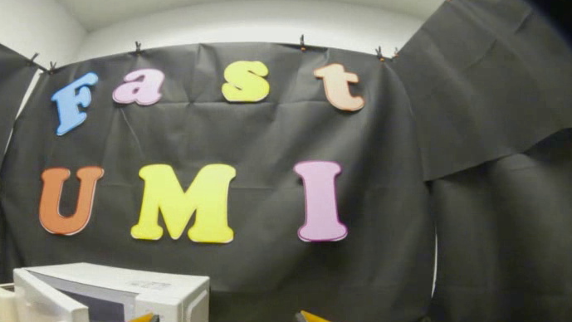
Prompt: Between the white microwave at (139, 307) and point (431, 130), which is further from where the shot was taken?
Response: point (431, 130)

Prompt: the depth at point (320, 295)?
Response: 75.1 cm

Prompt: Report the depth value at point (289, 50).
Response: 120.1 cm

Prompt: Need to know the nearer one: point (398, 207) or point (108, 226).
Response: point (108, 226)

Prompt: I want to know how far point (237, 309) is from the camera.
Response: 69.8 cm

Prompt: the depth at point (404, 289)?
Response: 78.2 cm

